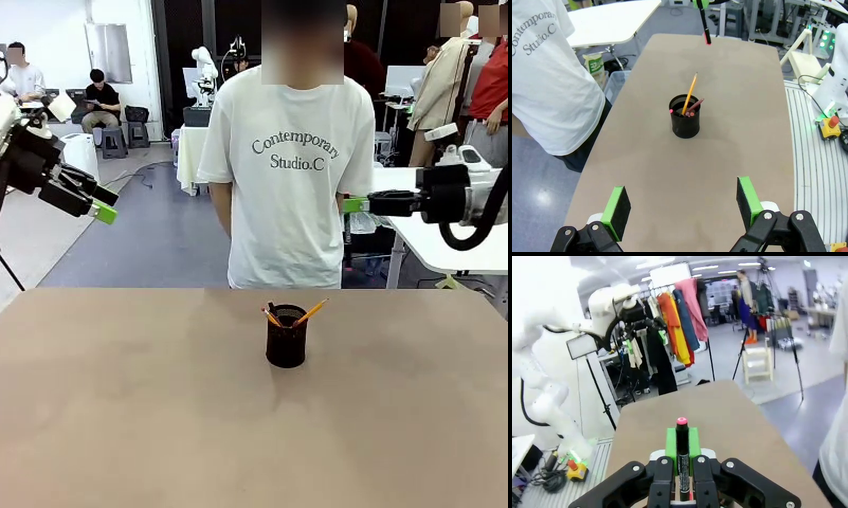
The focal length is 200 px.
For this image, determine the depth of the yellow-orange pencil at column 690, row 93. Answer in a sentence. The distance between the lens and the yellow-orange pencil at column 690, row 93 is 53.0 centimeters.
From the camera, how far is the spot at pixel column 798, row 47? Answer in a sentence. The spot at pixel column 798, row 47 lies at roughly 230.8 centimeters from the camera.
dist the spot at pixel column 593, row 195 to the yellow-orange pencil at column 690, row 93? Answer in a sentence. The distance from the spot at pixel column 593, row 195 to the yellow-orange pencil at column 690, row 93 is 38.6 centimeters.
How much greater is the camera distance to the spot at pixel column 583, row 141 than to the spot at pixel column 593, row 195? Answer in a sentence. The offset in depth of the spot at pixel column 583, row 141 relative to the spot at pixel column 593, row 195 is 24.3 centimeters.
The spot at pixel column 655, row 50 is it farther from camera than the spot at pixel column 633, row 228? Yes
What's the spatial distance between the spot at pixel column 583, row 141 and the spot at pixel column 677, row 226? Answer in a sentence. The straight-line distance between the spot at pixel column 583, row 141 and the spot at pixel column 677, row 226 is 51.5 centimeters.
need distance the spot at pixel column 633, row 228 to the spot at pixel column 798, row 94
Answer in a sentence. Going straight from the spot at pixel column 633, row 228 to the spot at pixel column 798, row 94 covers 88.7 centimeters.
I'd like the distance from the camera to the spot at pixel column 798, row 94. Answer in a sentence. From the lens, the spot at pixel column 798, row 94 is about 84.0 centimeters away.
